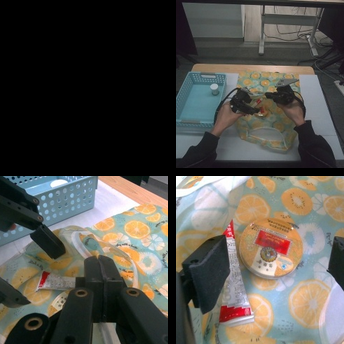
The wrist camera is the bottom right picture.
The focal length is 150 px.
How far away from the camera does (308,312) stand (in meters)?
0.165

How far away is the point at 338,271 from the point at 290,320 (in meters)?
0.087

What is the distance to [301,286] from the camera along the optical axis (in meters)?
0.174

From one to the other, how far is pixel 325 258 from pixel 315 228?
47mm

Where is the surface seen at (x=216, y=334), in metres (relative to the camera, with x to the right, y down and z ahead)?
(-0.041, 0.070, 0.145)

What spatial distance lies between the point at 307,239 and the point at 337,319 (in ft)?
0.338

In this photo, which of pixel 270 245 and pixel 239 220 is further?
pixel 239 220

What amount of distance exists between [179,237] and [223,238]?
2.6cm

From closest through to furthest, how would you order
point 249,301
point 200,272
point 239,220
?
point 200,272, point 249,301, point 239,220

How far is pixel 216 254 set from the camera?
0.092 m

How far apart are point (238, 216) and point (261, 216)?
31 millimetres

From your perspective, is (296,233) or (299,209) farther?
(299,209)

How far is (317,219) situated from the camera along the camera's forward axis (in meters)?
0.212

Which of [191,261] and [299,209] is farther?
[299,209]

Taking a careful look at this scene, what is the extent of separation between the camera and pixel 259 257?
160 mm

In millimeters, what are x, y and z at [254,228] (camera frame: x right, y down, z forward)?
(-6, -36, 171)

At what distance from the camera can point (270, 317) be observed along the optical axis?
0.526ft

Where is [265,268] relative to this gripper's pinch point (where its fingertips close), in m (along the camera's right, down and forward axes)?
(-0.006, 0.014, 0.049)

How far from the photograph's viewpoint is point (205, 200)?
9.0cm

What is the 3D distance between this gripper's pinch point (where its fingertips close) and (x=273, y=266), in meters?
0.052

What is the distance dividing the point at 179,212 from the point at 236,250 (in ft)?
0.264

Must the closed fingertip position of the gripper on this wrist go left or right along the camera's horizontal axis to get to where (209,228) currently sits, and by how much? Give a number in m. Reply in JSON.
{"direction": "left", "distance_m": 0.043}

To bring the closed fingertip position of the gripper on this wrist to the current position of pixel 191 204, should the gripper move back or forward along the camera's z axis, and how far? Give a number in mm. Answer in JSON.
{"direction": "back", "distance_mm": 20}

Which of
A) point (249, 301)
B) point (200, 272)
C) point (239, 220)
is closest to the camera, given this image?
point (200, 272)

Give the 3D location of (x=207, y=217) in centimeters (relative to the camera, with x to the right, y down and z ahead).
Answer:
(-3.3, -2.7, 9.9)

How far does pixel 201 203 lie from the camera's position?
0.291 feet

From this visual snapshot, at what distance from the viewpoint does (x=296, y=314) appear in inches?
6.46
